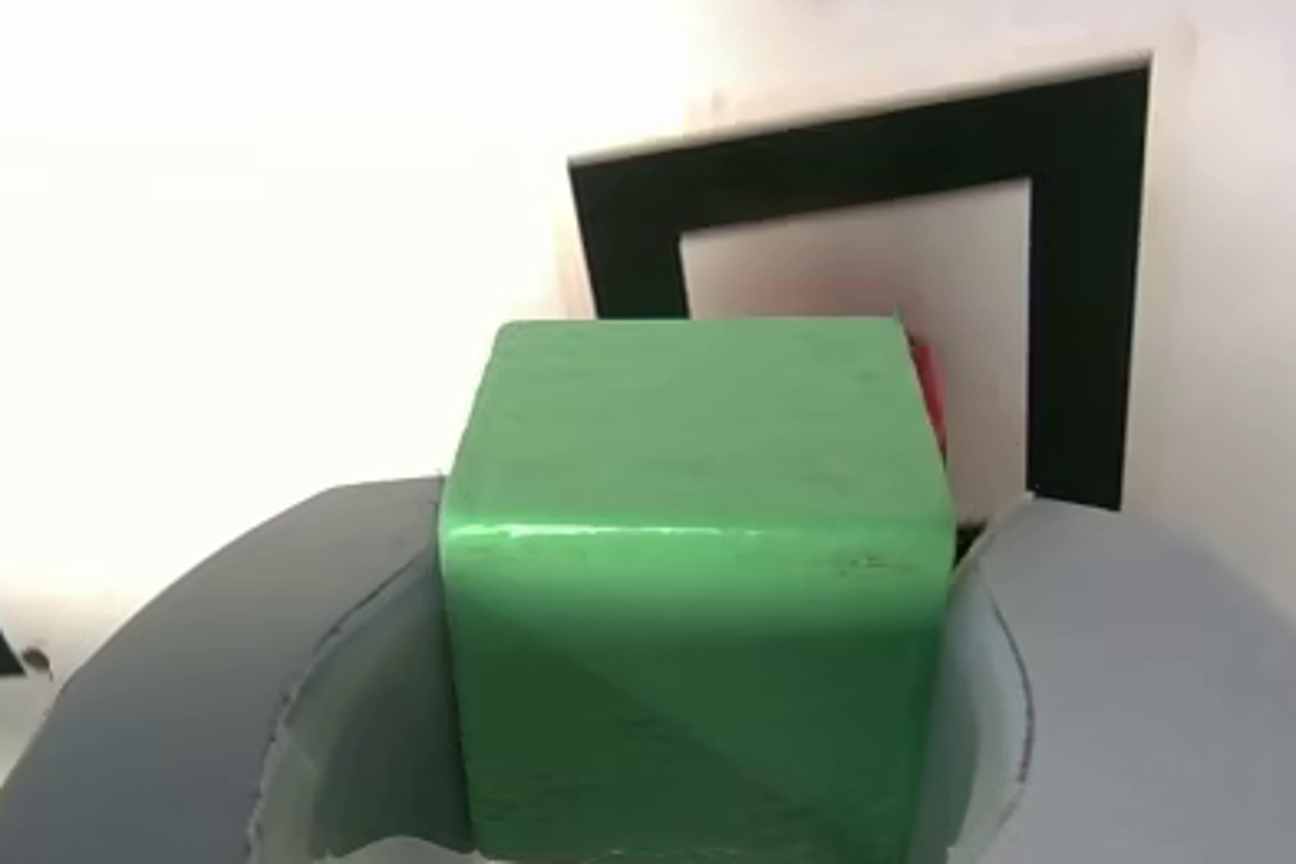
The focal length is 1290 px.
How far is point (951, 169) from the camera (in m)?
0.223
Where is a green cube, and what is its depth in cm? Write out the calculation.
Position in the image: (704, 519)
Edge pixels: (446, 600), (944, 600)
Span in pixels = 944 - 446 = 498 px
Physical span ≈ 3.8 cm
Depth = focal length × physical span / span in pixels = 1290 × 3.8 / 498 = 9.8 cm
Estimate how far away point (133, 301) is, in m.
0.269
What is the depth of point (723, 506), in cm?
9.9
